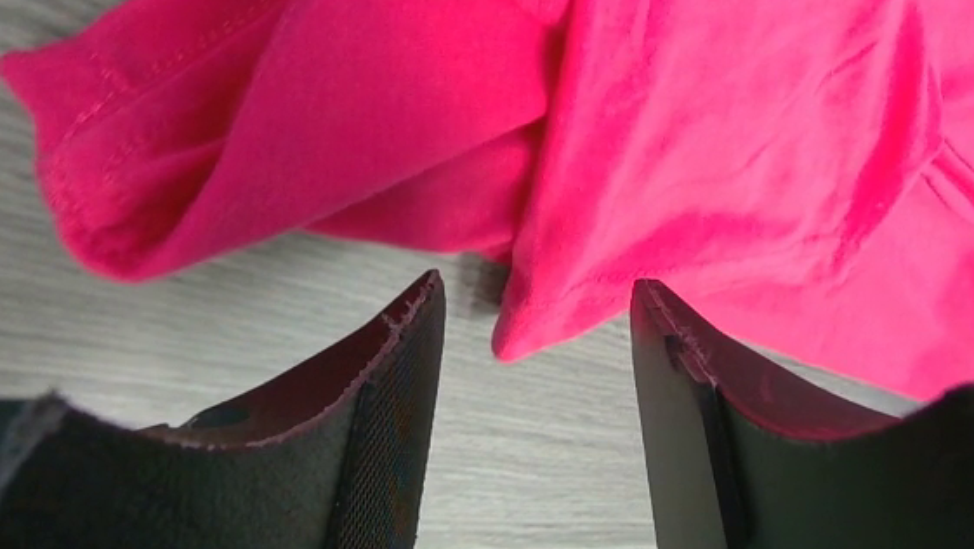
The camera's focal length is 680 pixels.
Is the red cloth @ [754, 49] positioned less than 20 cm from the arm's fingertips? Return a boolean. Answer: True
